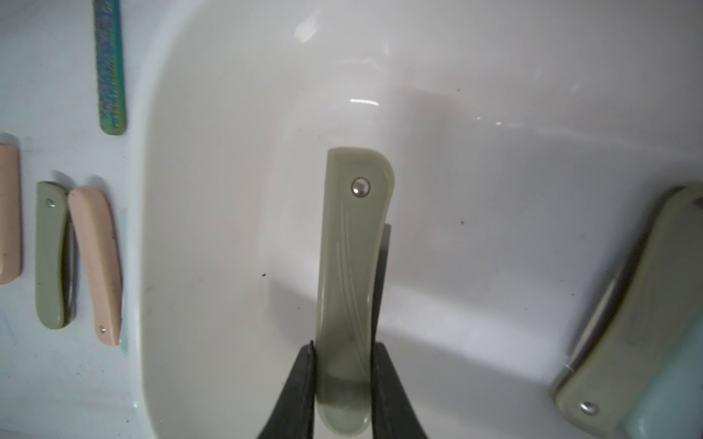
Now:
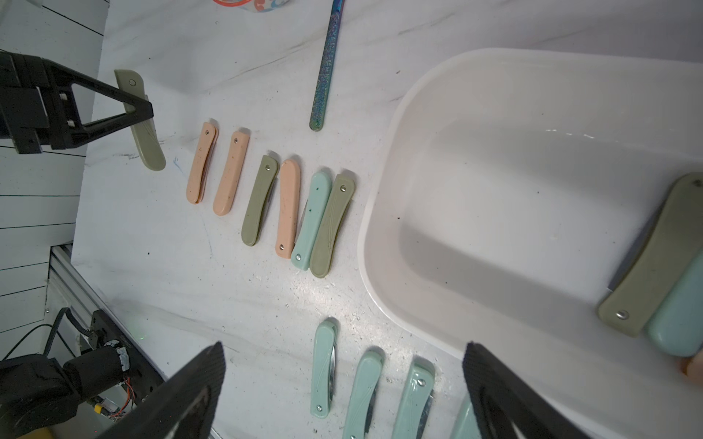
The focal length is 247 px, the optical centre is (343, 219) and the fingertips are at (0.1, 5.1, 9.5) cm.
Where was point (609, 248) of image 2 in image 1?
[565, 303]
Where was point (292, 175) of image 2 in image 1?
[87, 214]
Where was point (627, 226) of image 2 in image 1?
[589, 269]
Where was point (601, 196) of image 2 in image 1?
[553, 222]
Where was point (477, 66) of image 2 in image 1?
out of view
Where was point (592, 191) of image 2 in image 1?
[540, 215]
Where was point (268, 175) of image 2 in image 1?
[55, 215]
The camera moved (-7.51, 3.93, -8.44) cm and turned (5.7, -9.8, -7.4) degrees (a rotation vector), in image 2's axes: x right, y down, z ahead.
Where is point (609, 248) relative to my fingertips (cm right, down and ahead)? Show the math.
Same point in image 1: (565, 303)
Lens distortion: small
With the camera's turn undone = (565, 303) rotated by (-5.7, 9.8, 7.4) degrees = (653, 391)
Parallax in y = 391 - 248 = 143 px
Pixels from centre = 391 - 219 = 172 px
Depth = (focal length · move down - pixels from centre · move ahead) / parallax = (247 · 3.93 - 172 · (-8.44)) / 143 = (970.71 - (-1451.68)) / 143 = 2422.39 / 143 = 16.9 cm
Right of the camera = (x - centre x) · depth / focal length = (609 - 343) · 16.9 / 247 = 18.2 cm
Down from the camera = (y - centre y) · depth / focal length = (248 - 219) · 16.9 / 247 = 2.0 cm
From the fingertips = (right, down, depth) - fingertips = (18.2, 2.0, 16.9) - (0.1, 5.1, 9.5) = (18.1, -3.1, 7.4) cm
Between the fingers? no
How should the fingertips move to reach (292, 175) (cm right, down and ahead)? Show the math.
Same point in image 1: (87, 214)
Lens distortion: small
With the camera's turn undone = (87, 214) rotated by (-5.7, 9.8, 7.4) degrees = (163, 212)
Parallax in x = 163 - 292 = -129 px
Pixels from centre = 163 - 343 = -180 px
Depth = (focal length · move right - pixels from centre · move ahead) / parallax = (247 · (-7.51) - (-180) · (-8.44)) / (-129) = (-1854.97 - 1519.2) / (-129) = -3374.17 / (-129) = 26.2 cm
Right of the camera ≈ -5.4 cm
Down from the camera ≈ -4.4 cm
From the fingertips = (right, down, depth) - fingertips = (-5.4, -4.4, 26.2) - (0.1, 5.1, 9.5) = (-5.5, -9.5, 16.7) cm
Between the fingers? no
